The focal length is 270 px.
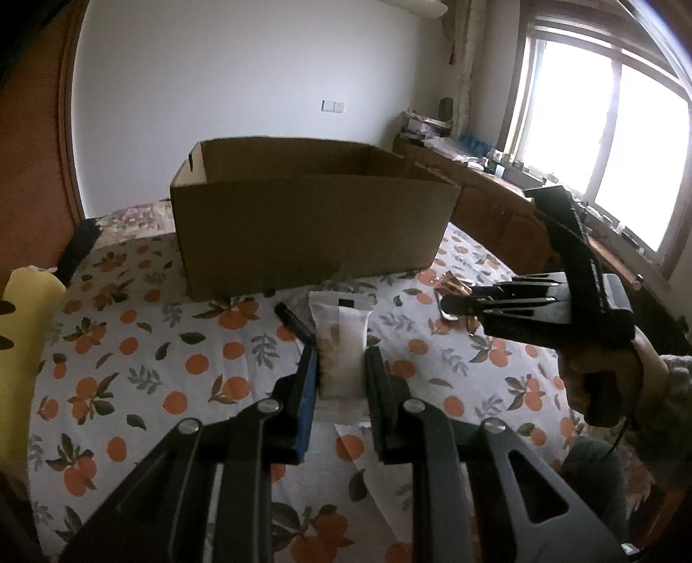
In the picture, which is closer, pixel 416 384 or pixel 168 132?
pixel 416 384

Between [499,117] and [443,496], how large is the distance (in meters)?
2.218

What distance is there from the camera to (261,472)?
52 mm

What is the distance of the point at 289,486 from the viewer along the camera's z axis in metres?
0.133

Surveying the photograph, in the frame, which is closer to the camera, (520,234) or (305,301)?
(305,301)

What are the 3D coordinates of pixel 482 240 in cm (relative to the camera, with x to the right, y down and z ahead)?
(87.0, -29.4, 148.1)

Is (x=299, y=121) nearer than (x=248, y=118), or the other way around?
(x=248, y=118)

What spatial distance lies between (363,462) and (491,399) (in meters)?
0.135

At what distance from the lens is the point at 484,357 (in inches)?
9.64

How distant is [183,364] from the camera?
0.186m

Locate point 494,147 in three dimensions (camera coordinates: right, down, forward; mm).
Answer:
(1134, -1049, 1558)

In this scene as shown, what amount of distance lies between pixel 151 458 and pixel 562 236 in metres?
0.221

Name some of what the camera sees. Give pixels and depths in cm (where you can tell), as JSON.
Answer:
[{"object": "dark packet", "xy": [294, 321], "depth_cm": 24.5}, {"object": "yellow pillow", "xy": [22, 347]}, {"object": "open cardboard box", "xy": [312, 225], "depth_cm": 24.1}, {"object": "copper packet", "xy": [450, 284], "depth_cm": 27.4}, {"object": "white snack packet", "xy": [340, 342], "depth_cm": 11.9}]

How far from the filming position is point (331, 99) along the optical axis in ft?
5.278

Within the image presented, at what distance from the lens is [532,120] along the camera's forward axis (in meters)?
1.311

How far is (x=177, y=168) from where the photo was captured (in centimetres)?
147.1

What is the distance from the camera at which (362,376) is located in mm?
111

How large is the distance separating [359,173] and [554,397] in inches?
18.54
